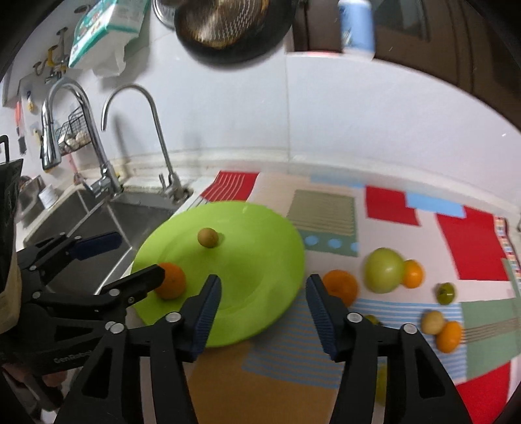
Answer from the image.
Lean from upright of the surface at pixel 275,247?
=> around 72°
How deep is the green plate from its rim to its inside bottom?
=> around 17 millimeters
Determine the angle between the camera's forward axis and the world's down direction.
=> around 53°
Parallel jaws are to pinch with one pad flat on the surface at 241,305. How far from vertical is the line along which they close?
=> around 23°
